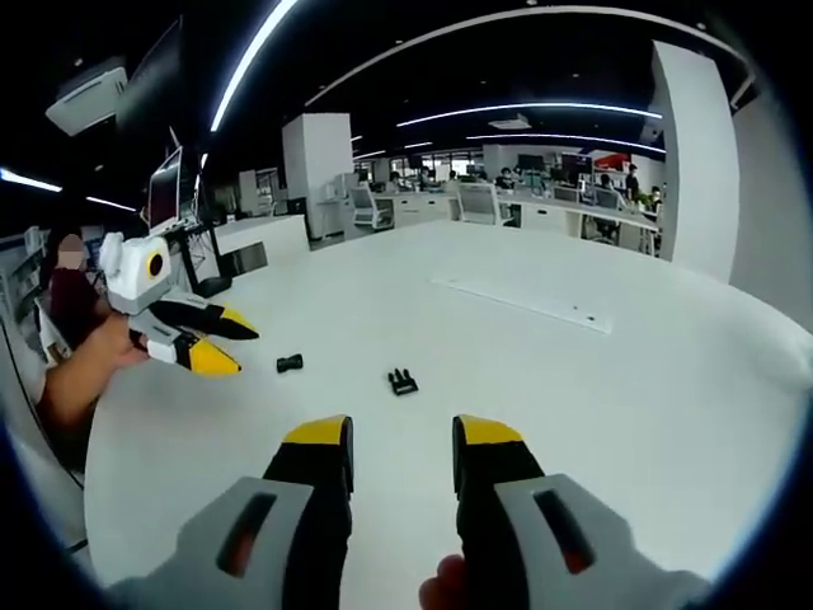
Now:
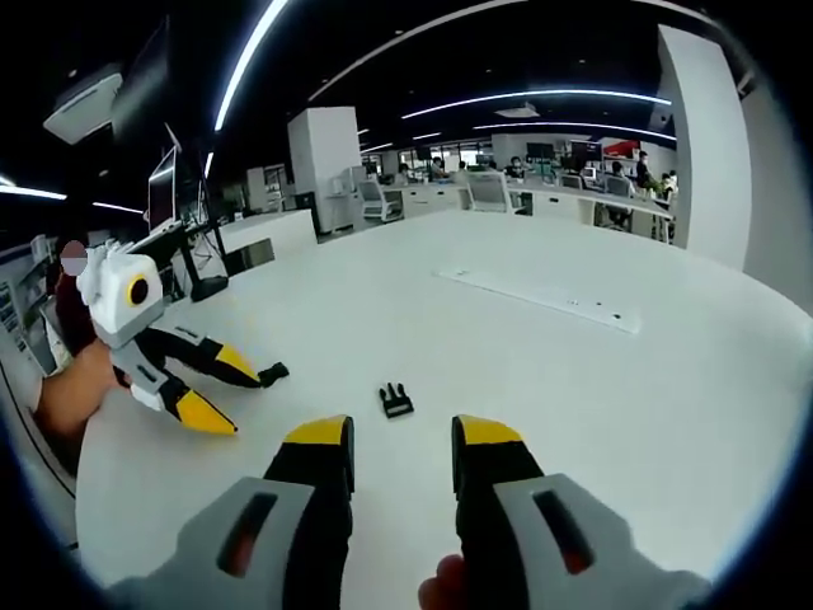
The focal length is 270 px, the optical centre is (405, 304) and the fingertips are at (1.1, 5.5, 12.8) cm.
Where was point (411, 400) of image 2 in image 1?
[415, 382]
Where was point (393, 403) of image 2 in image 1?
[400, 384]
